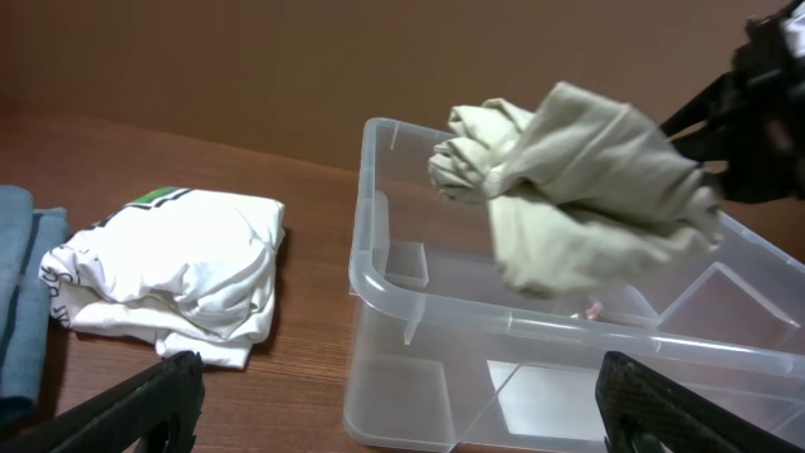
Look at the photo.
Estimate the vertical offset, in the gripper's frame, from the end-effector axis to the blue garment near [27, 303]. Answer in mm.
81 mm down
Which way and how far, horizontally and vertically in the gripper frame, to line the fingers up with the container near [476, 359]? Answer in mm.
42 mm to the right, then 99 mm down
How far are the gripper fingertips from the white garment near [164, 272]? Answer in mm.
245 mm
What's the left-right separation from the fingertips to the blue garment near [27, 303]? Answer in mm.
234 mm to the left
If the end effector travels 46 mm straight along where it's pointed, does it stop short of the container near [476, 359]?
yes
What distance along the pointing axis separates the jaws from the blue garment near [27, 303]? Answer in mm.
133 mm
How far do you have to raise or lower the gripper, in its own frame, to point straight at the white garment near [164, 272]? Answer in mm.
78 mm down
